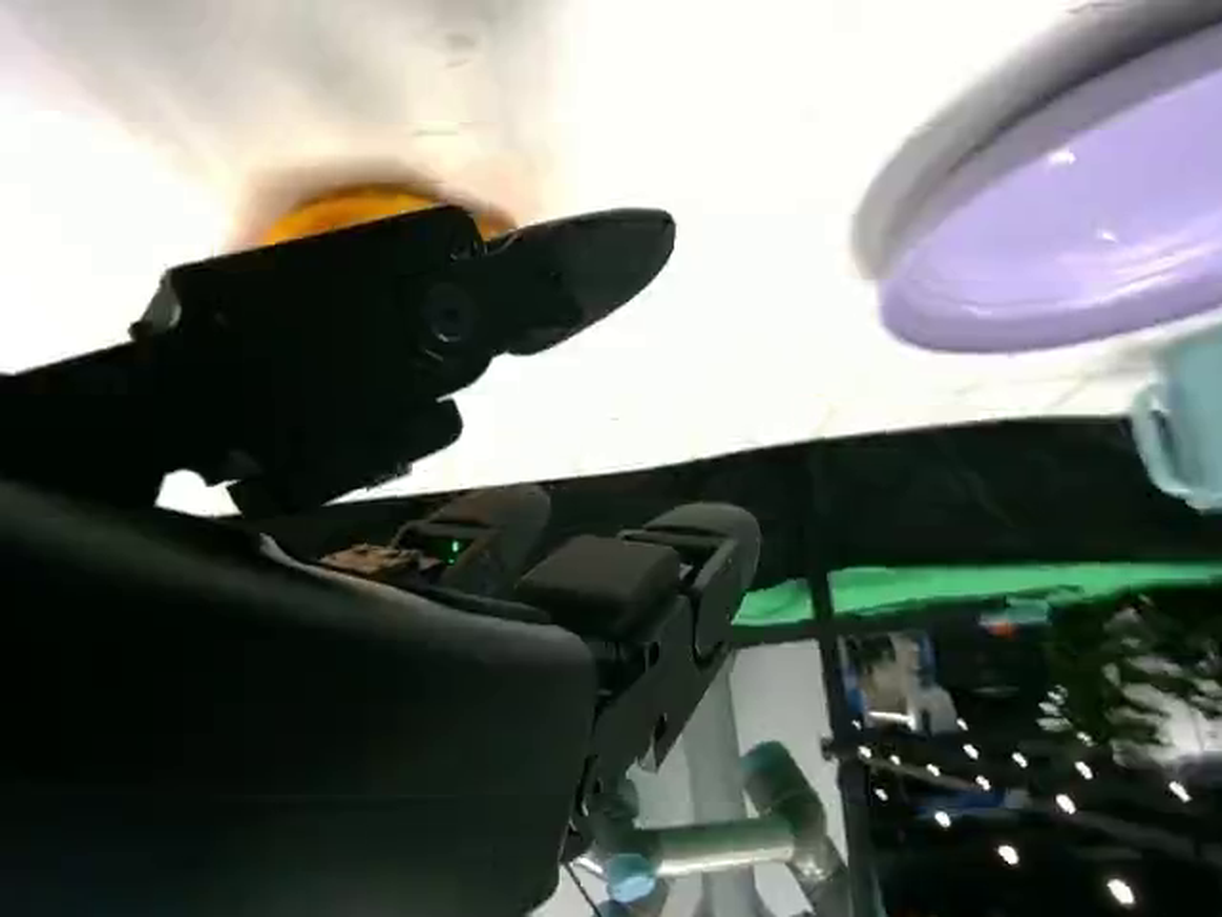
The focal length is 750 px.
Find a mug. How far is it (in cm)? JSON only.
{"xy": [1177, 411], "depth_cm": 43.5}
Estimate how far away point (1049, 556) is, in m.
0.850
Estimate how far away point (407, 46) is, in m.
0.178
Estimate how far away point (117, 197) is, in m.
0.220
